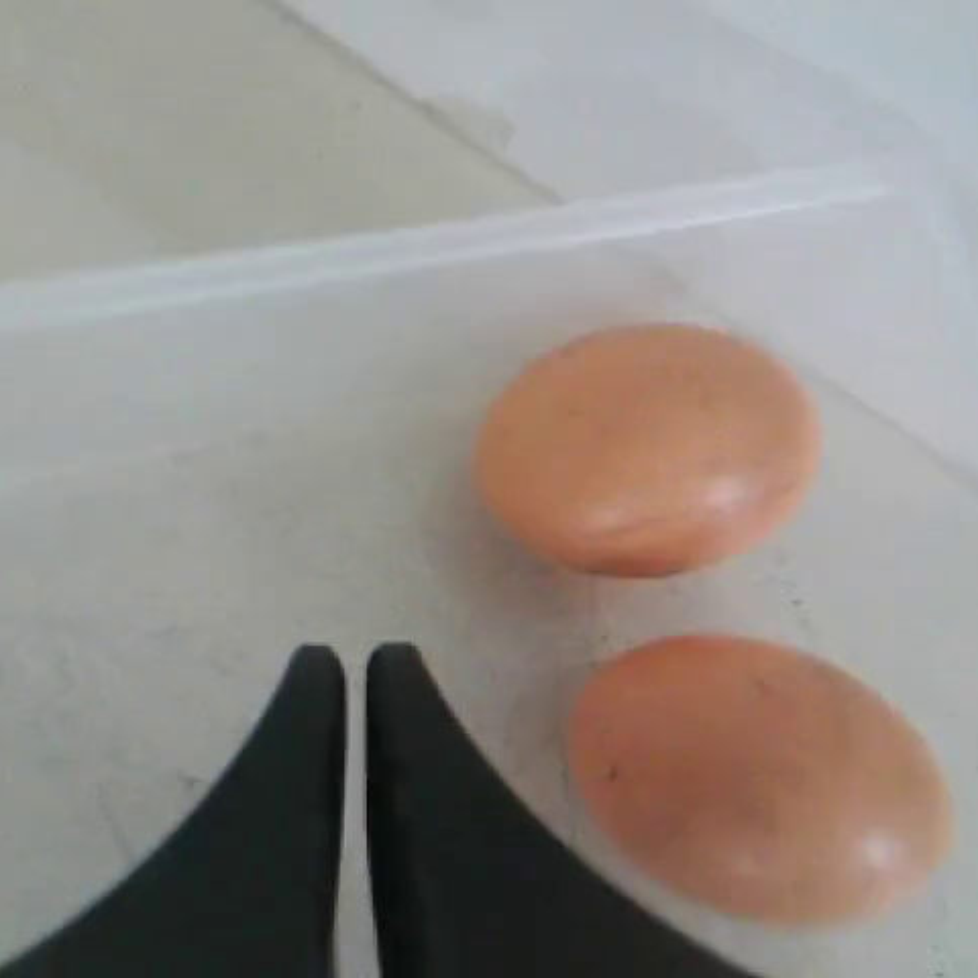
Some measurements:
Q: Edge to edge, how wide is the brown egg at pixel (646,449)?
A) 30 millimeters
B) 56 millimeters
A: B)
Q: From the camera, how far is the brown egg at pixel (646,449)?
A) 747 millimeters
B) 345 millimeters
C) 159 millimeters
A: C)
